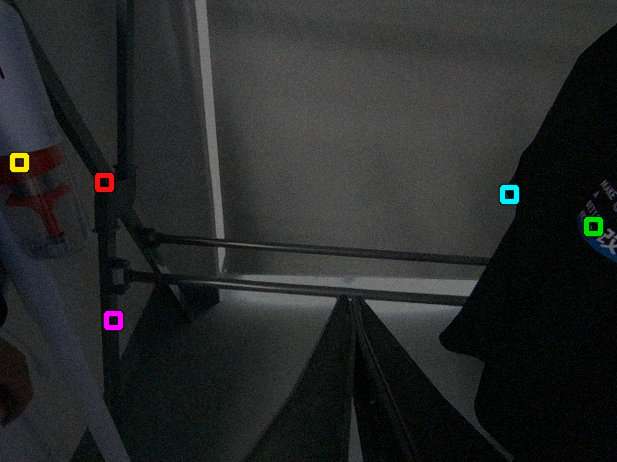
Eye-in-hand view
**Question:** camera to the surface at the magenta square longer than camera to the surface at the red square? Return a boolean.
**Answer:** True

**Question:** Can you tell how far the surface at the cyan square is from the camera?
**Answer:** 29.1 in

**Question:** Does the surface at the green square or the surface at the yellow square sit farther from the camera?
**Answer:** The surface at the green square

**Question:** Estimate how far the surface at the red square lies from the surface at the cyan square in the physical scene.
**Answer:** 33.4 in

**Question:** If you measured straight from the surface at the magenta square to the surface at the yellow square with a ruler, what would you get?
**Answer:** 25.0 in

